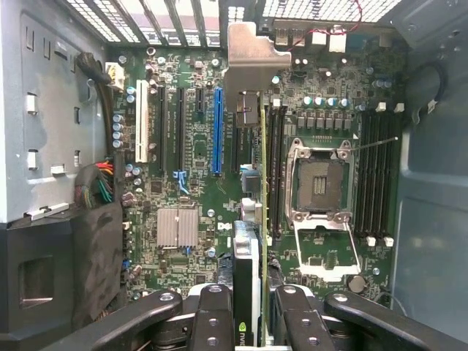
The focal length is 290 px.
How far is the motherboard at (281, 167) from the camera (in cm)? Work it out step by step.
Physical size ≈ 30.5 cm
Endpoints: (126, 168), (398, 167)
Size in pixels = √((398 - 126)² + (168 - 167)²) = 272 px
Depth = focal length · physical size / size in pixels = 290 · 30.5 / 272 = 32.5 cm
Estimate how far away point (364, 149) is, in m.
0.321
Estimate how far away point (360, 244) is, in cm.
31.9
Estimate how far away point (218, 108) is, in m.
0.310
